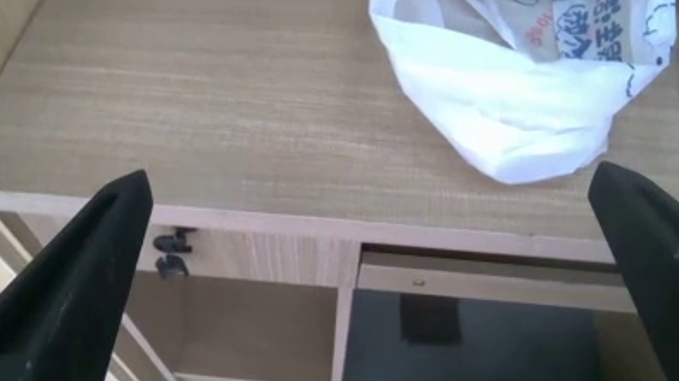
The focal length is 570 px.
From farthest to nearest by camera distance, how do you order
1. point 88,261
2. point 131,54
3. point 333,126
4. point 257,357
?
point 257,357, point 131,54, point 333,126, point 88,261

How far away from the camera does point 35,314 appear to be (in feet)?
0.286

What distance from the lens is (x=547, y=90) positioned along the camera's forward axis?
0.394m

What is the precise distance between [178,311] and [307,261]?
495 millimetres

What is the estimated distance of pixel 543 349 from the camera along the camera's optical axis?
3.578 ft

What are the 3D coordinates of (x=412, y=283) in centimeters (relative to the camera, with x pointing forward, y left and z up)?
(52.4, -6.7, -8.7)

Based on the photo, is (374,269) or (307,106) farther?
(374,269)

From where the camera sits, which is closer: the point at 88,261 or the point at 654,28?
the point at 88,261

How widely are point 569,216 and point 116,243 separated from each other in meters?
0.376

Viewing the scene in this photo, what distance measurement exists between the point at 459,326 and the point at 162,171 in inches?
32.57

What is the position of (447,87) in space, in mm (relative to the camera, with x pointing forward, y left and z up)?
(400, -74, 71)

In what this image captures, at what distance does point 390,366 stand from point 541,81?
0.777m

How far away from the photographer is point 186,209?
0.404 m

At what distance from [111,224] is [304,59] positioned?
16.15 inches

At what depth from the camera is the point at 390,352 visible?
1.070m

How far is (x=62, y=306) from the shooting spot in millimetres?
86

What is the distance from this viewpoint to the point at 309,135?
0.448 m

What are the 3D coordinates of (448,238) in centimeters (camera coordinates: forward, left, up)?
(41.2, -7.9, -3.5)

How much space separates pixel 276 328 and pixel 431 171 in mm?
617

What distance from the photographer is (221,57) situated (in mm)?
494

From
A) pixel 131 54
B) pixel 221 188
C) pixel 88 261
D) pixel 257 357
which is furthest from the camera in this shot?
pixel 257 357

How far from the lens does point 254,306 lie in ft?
3.241

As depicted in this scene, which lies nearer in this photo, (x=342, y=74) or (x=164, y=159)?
(x=164, y=159)
